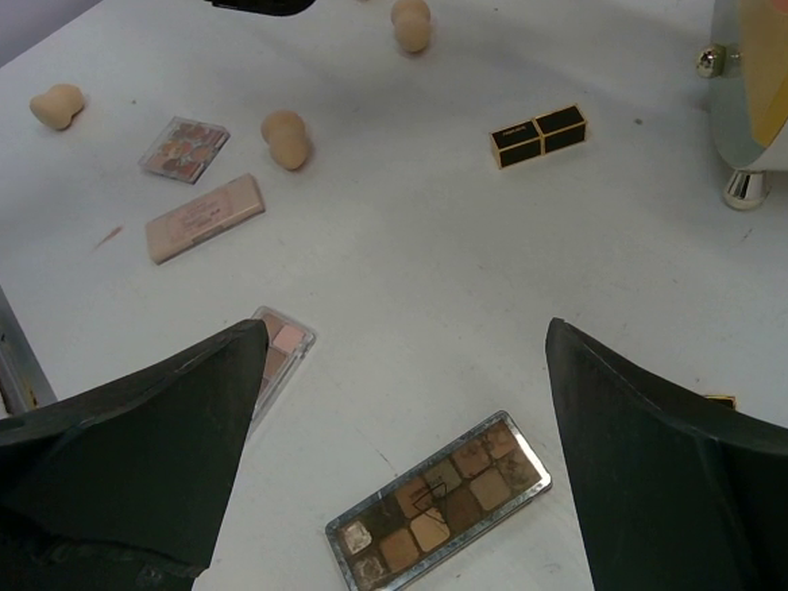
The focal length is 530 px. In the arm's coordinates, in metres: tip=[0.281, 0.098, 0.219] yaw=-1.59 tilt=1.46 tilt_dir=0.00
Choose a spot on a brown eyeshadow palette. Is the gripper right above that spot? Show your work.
Brown eyeshadow palette: pixel (486, 475)
Spot straight below the gripper: (478, 480)
Error right in the image: about 0.005 m
Error up in the image: about 0.003 m
Image right, in the arm's axes = (cos(yaw), sin(yaw)) = (cos(-1.59), sin(-1.59)) = (-0.019, -1.000)
Image up, in the arm's axes = (-sin(yaw), cos(yaw)) = (1.000, -0.019)
Move = error right * image right + error up * image up = 0.005 * (-0.019, -1.000) + 0.003 * (1.000, -0.019) = (0.003, -0.005) m
Goal = tip + move = (0.281, 0.098) + (0.003, -0.005) = (0.284, 0.093) m
Distance to move = sqrt(0.003^2 + (-0.005)^2) = 0.006 m
Lined up (within 0.02 m)? 0.006 < 0.02, so yes
